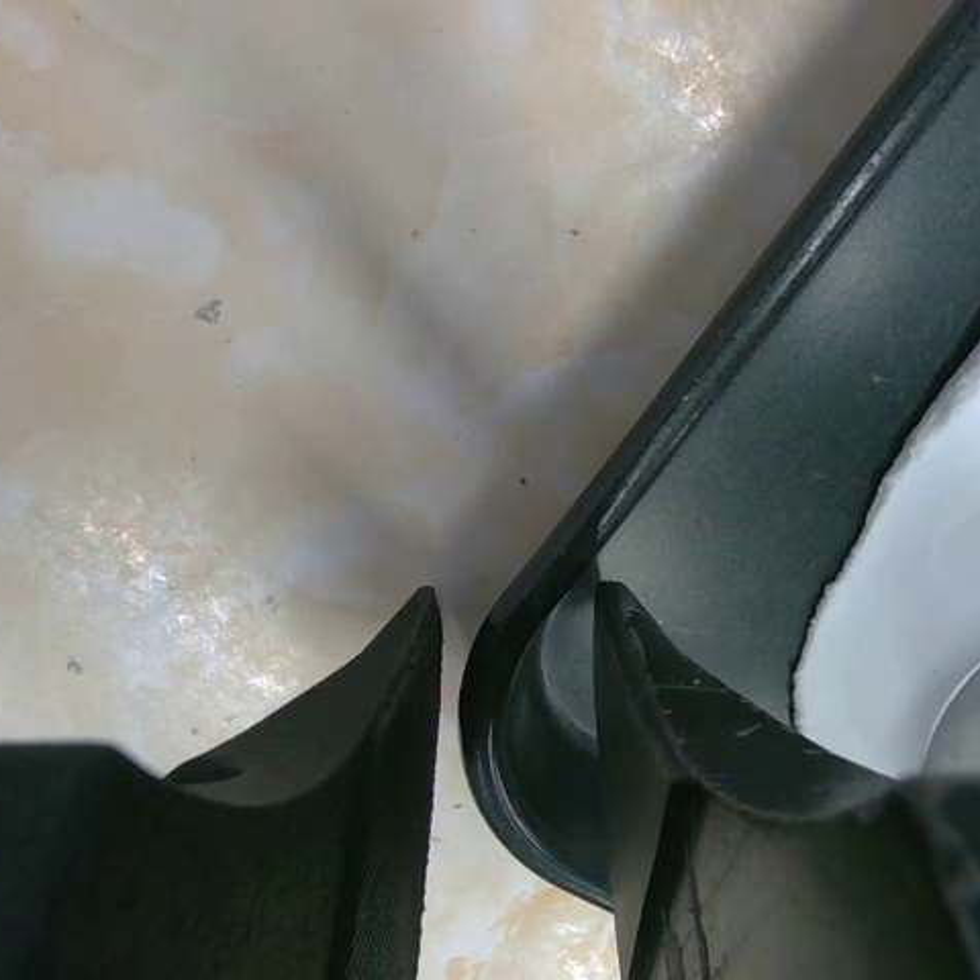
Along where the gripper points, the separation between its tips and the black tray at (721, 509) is 1.7 cm.
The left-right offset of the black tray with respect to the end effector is 3.5 cm right.
